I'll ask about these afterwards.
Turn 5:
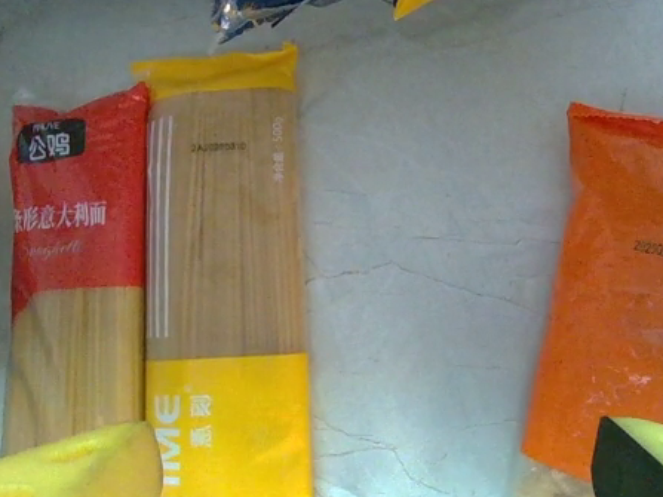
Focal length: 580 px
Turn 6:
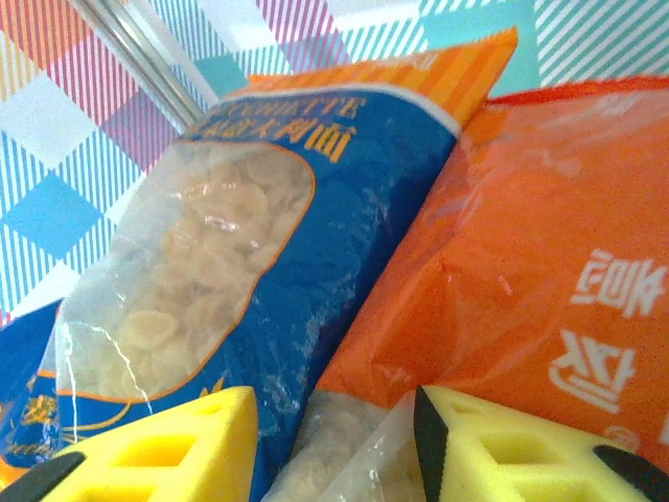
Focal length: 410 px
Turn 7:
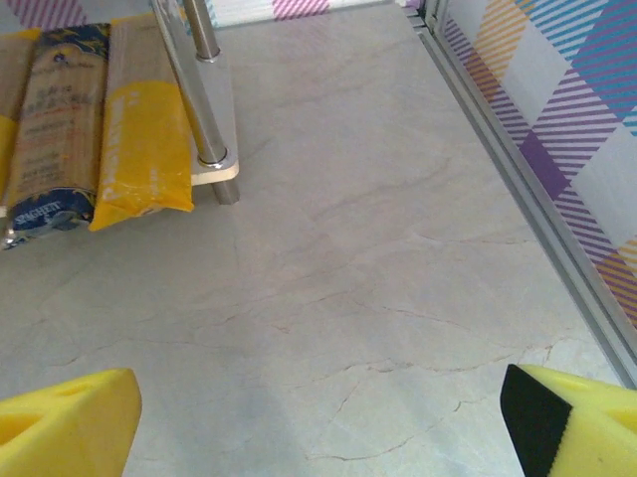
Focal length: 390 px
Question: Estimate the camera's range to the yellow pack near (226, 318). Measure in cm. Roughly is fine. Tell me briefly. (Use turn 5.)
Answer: It's roughly 27 cm from the lens.

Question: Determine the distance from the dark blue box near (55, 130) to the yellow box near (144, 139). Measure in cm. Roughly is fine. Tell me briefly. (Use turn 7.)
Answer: approx 9 cm

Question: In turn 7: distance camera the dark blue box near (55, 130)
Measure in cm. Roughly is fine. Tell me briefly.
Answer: It's about 35 cm away.

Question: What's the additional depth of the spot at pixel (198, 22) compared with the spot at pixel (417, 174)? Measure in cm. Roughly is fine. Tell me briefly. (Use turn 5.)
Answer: Depth difference is 4 cm.

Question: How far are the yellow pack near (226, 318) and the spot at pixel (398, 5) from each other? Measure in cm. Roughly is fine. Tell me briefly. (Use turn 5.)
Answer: Looks like 15 cm.

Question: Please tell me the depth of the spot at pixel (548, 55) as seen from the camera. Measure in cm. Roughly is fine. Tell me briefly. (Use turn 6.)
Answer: It's roughly 31 cm from the lens.

